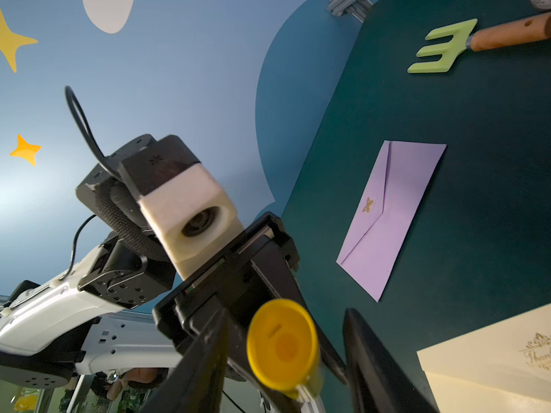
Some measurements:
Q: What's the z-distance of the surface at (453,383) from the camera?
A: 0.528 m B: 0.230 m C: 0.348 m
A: B
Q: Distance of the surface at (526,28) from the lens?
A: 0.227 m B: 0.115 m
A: A
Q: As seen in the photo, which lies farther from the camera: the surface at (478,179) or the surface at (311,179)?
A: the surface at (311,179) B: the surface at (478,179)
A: A
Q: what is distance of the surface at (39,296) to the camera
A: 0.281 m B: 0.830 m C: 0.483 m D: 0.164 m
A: A
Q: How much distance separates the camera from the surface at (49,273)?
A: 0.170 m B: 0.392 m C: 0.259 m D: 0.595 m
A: D
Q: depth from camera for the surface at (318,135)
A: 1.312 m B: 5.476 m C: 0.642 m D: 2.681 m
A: C
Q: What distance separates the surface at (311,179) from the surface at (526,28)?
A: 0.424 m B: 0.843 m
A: A
